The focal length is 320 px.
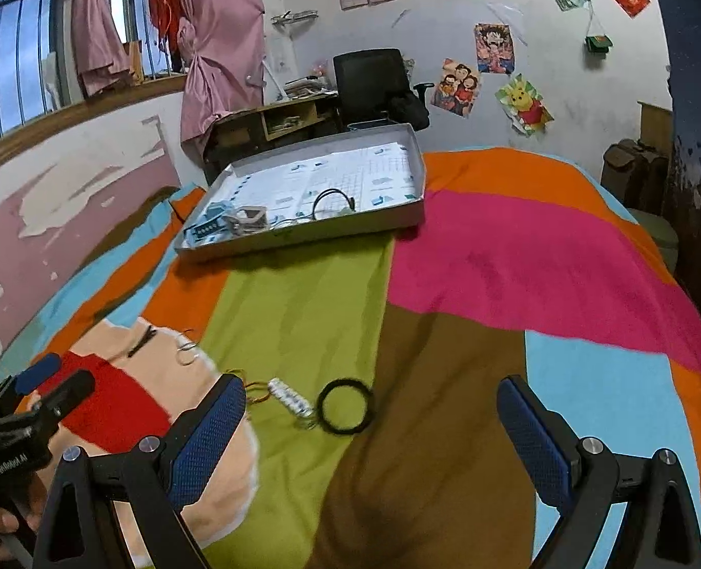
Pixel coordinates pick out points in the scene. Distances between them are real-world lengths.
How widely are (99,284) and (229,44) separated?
139.5 centimetres

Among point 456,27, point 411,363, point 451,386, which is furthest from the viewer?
point 456,27

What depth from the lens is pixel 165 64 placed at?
39.66 inches

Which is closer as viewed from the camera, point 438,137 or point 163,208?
point 163,208

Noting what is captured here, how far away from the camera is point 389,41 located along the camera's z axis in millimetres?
1645

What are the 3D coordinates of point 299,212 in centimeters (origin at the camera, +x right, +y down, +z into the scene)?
(-6.9, -9.6, 41.1)

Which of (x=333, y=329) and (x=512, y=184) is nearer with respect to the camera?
(x=333, y=329)

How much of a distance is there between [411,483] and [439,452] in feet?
0.10

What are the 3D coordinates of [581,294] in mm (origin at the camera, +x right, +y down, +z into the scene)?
(240, 9, 265)

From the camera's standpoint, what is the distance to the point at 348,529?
168 millimetres

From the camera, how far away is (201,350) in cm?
32.1

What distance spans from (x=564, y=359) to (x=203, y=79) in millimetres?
1649

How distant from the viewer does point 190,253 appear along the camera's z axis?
391mm

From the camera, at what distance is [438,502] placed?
167 mm

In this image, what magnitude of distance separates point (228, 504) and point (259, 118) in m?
1.26

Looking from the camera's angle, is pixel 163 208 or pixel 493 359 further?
pixel 163 208

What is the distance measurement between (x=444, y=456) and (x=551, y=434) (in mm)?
156

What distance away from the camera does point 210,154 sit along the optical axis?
124.2cm

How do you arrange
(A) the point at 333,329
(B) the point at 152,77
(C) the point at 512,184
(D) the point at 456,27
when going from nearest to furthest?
(A) the point at 333,329 < (C) the point at 512,184 < (B) the point at 152,77 < (D) the point at 456,27

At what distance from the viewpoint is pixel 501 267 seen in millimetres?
305

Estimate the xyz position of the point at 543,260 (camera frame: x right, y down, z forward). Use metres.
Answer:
(0.208, -0.026, 0.294)

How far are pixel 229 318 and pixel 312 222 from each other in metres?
0.14

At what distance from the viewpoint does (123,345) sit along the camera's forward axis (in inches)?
13.86
